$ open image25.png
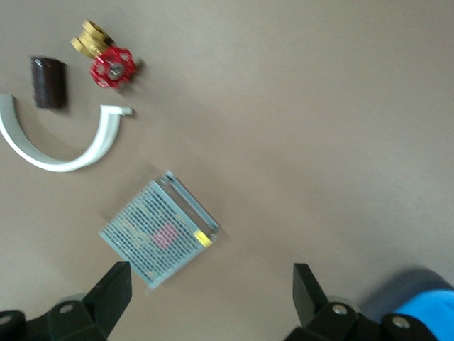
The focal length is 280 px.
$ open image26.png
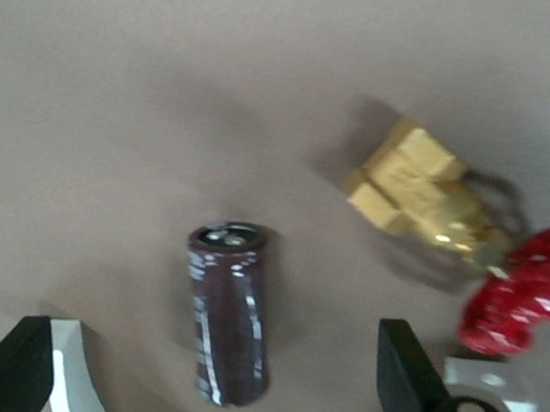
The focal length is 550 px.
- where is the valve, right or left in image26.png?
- Right
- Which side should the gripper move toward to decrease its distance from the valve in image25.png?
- Left
